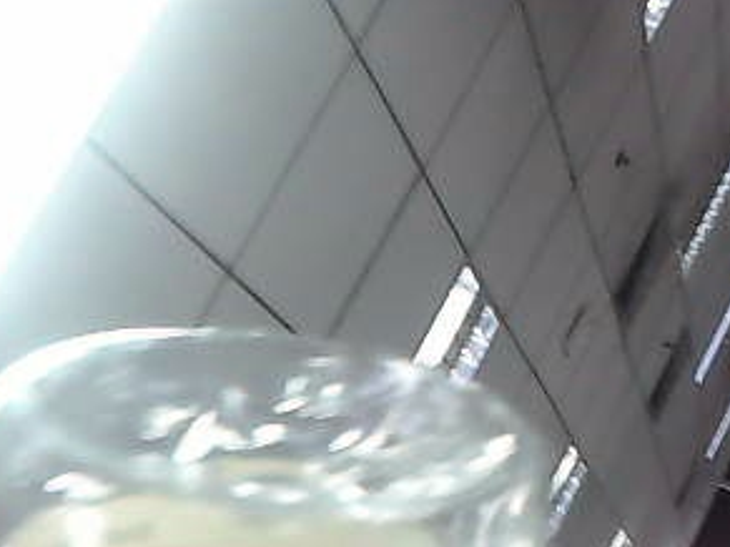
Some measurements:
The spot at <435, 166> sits 9.8 feet from the camera.
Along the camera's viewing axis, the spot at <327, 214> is 8.8 feet out.
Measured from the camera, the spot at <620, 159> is 13.1 feet away.
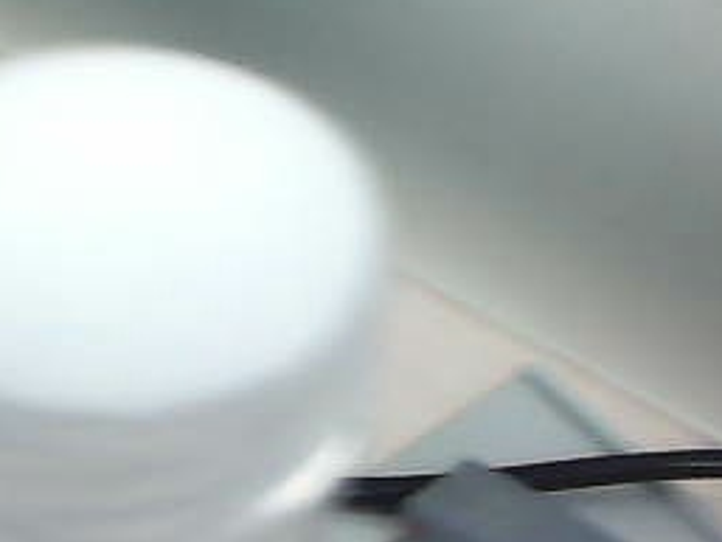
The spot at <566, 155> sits 1.0 feet from the camera.
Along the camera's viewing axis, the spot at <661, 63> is 0.9 feet out.
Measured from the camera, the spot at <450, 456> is 1.1 feet away.
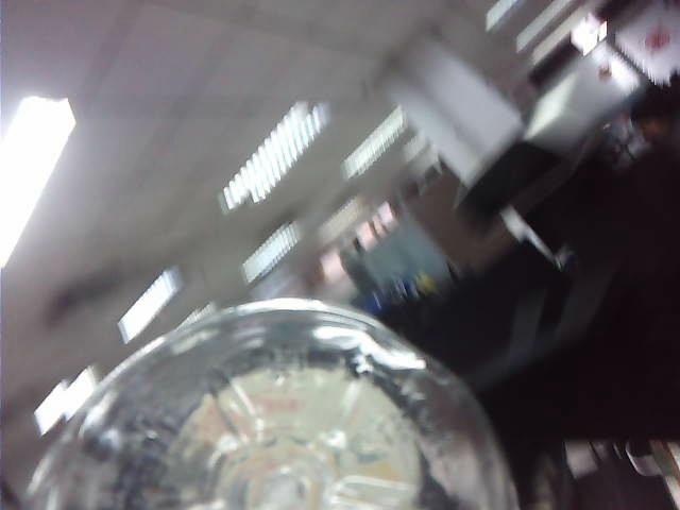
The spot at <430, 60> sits 12.3 feet from the camera.
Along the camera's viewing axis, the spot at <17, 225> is 8.7 feet out.
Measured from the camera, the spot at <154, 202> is 11.4 feet away.
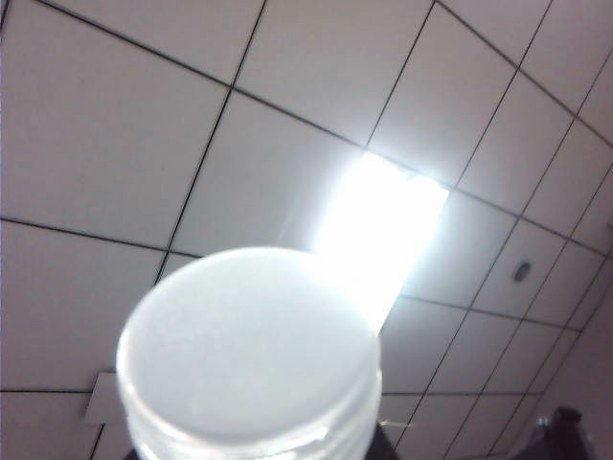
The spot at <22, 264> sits 4.3 feet from the camera.
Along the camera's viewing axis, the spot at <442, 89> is 5.9 feet out.
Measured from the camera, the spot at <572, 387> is 11.1 feet away.
